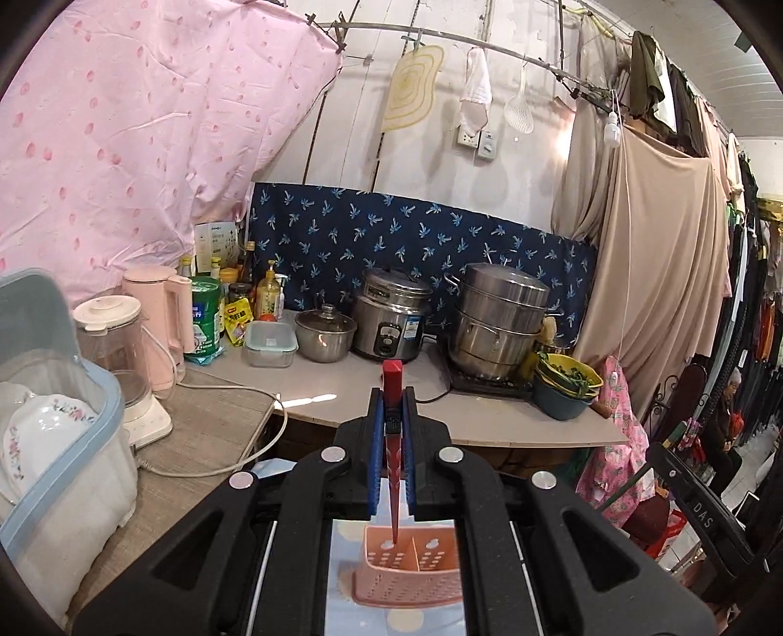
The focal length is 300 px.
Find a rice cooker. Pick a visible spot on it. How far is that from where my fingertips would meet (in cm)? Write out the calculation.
Where the fingertips would meet: at (391, 395), depth ≈ 13.1 cm
Rice cooker: at (392, 303), depth ≈ 88.6 cm
Ahead = object depth - fingertip depth = 88.6 - 13.1 = 75.5 cm
Right of the fingertips ≈ 0.1 cm
Down from the fingertips ≈ -7.4 cm
Straight-line distance = sqrt(ahead^2 + right^2 + down^2) = sqrt(75.5^2 + 0.1^2 + (-7.4)^2) = 75.9 cm
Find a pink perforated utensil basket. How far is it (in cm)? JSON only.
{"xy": [414, 573], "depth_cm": 22.8}
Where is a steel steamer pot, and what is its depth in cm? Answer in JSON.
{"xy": [501, 303], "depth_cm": 79.1}
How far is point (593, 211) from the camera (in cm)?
101.5
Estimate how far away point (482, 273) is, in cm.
82.7
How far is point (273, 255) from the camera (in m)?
1.135
